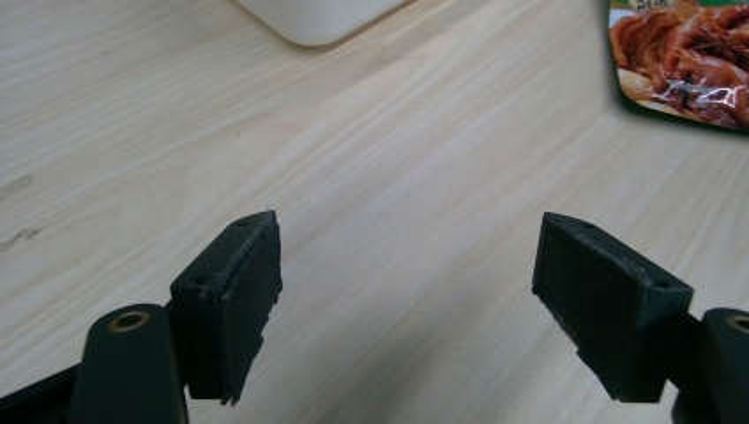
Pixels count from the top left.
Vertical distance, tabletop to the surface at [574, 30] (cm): 0.0
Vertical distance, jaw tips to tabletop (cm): 3.5
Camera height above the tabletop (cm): 13.6
